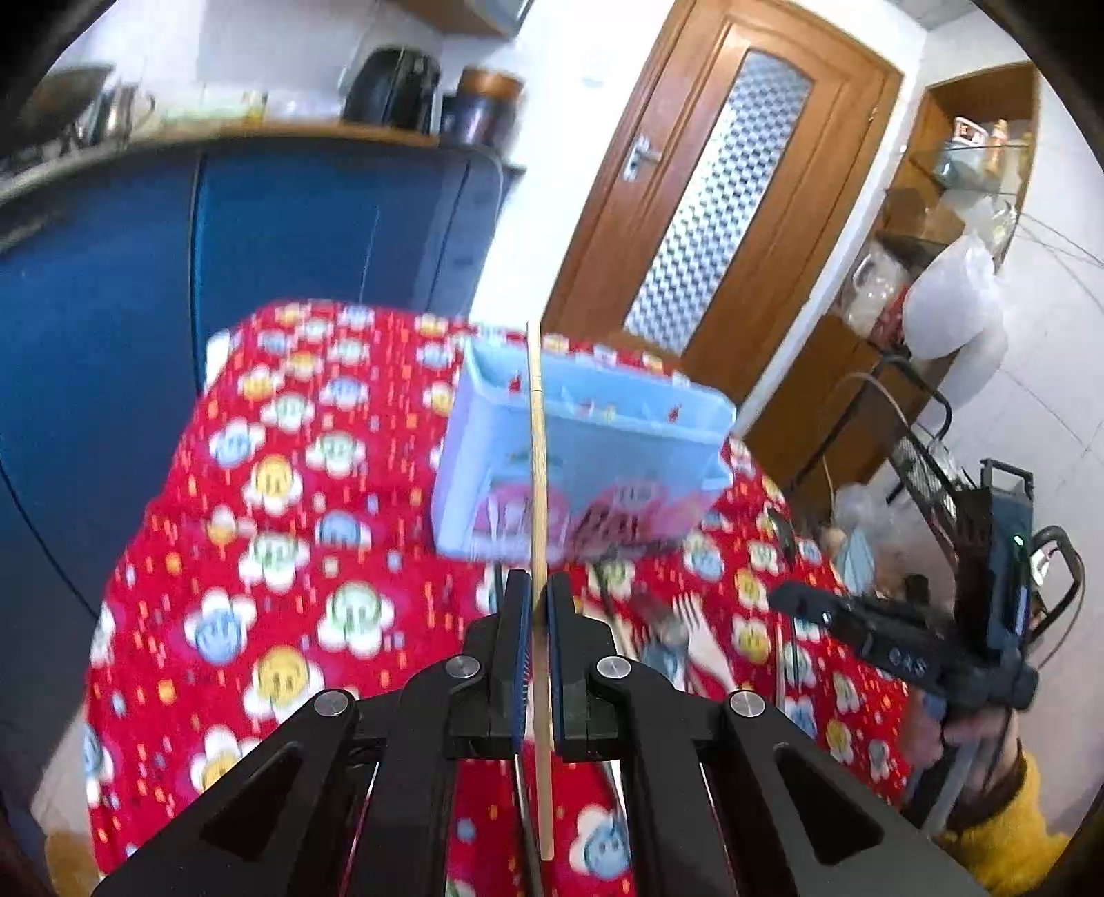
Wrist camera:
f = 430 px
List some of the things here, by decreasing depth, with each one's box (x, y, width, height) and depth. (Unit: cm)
metal pot: [440, 93, 76, 60]; 101.5 cm
white fork: [673, 593, 65, 100]; 24.2 cm
light blue plastic box: [431, 342, 305, 222]; 22.5 cm

